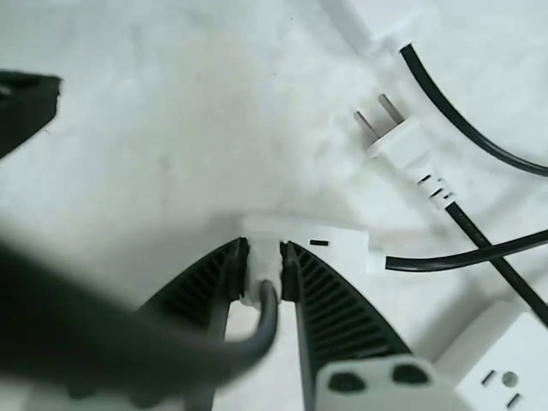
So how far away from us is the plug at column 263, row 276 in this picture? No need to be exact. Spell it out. Twelve centimetres.
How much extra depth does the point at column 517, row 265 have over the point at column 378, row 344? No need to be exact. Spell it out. Eight centimetres.
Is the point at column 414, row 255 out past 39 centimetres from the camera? No.
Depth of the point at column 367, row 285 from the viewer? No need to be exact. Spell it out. Sixteen centimetres.
